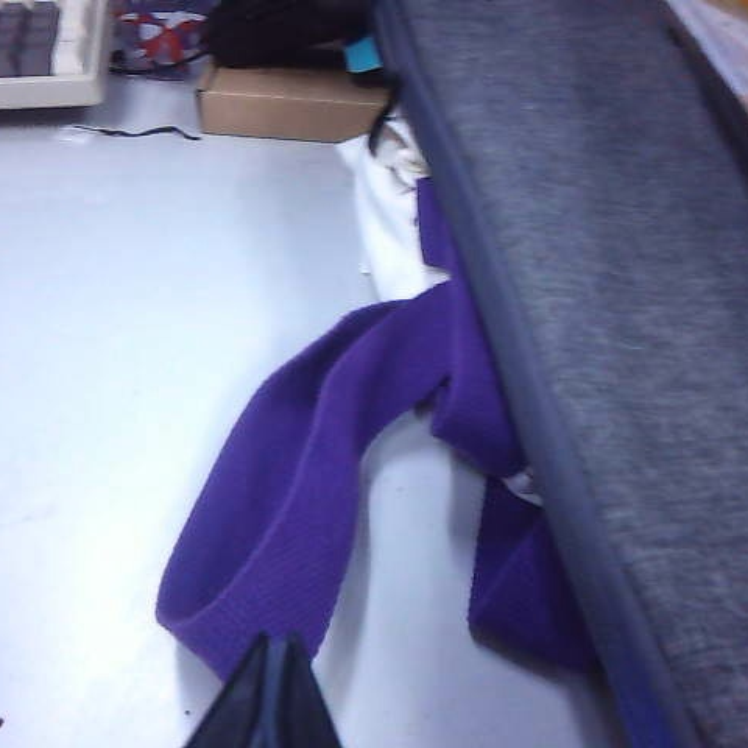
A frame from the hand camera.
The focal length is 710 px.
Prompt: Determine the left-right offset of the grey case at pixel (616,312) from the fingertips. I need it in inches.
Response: Right 3.4 inches

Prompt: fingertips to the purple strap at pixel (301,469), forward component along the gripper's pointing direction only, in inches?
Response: About 4.1 inches

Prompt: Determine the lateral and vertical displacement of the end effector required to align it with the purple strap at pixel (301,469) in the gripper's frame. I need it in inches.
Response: Left 0.2 inches; down 2.2 inches

